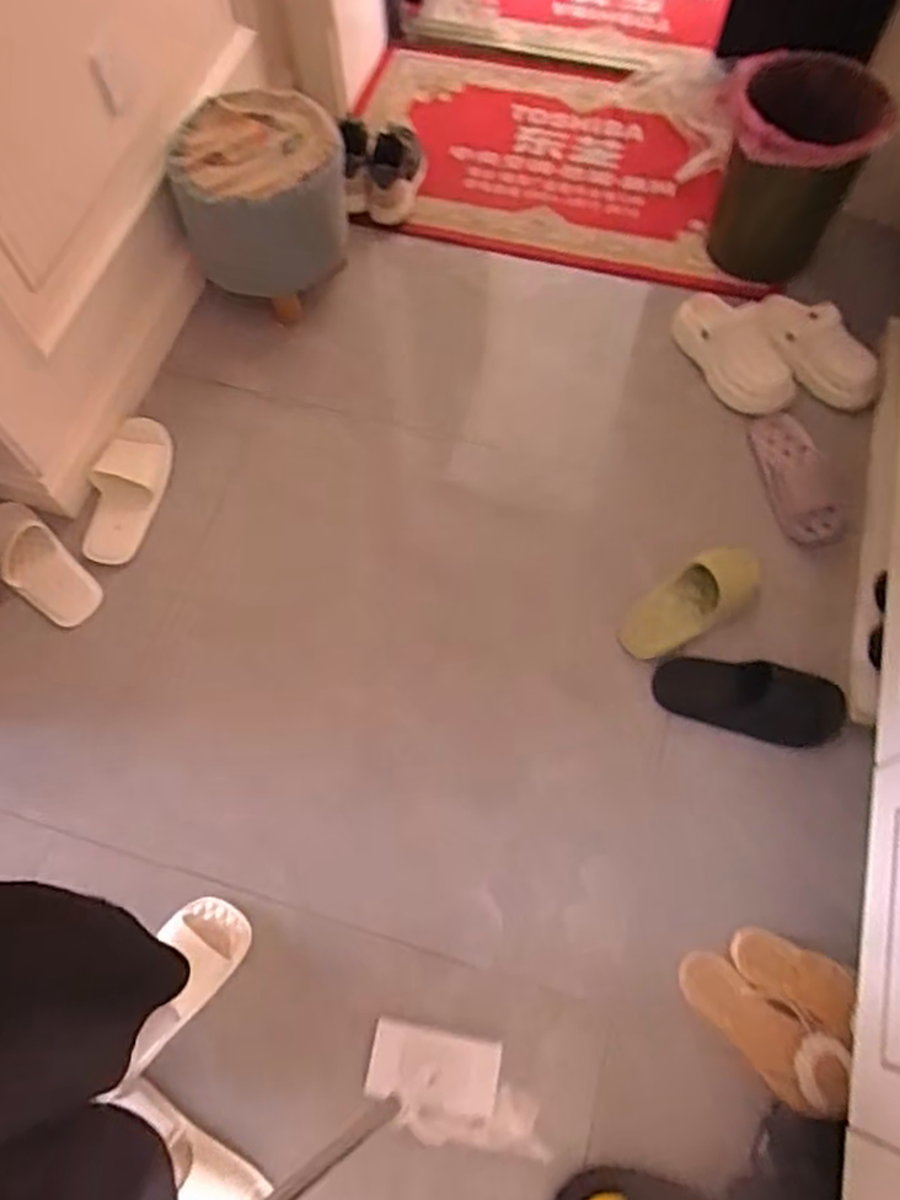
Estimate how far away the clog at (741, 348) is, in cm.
135.5
